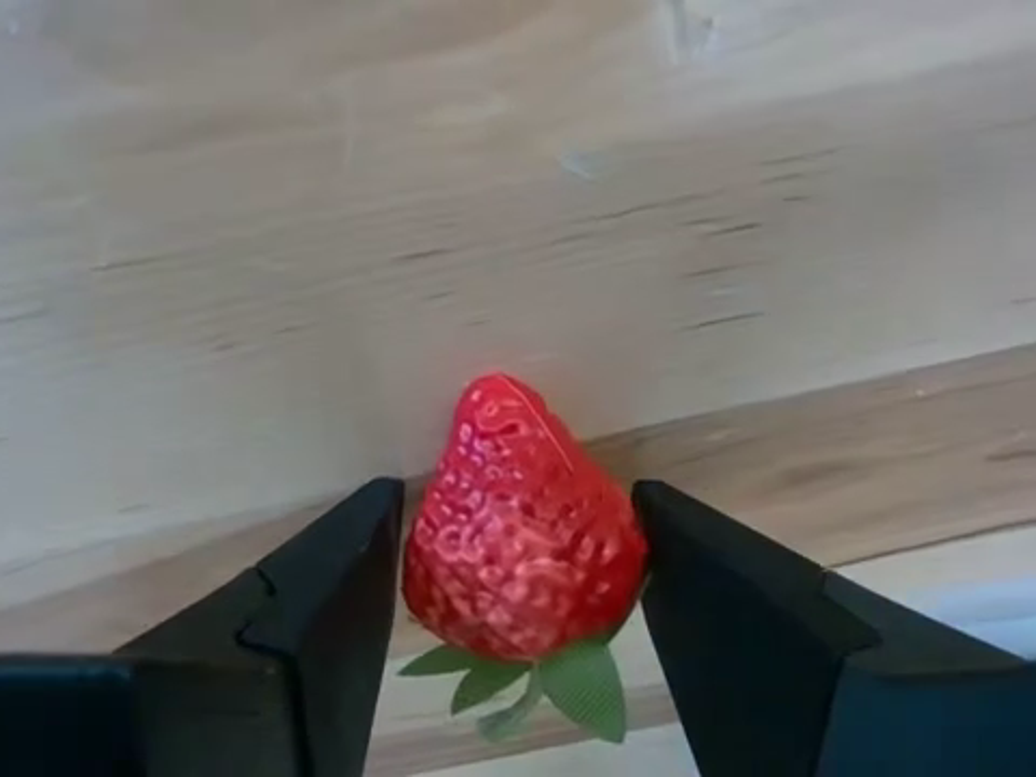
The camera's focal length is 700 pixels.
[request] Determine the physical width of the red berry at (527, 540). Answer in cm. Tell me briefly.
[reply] To fit around the red berry at (527, 540), the fingers should spread 2.9 cm.
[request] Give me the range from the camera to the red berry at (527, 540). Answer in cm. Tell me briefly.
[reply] The red berry at (527, 540) is at a depth of 8.2 cm.
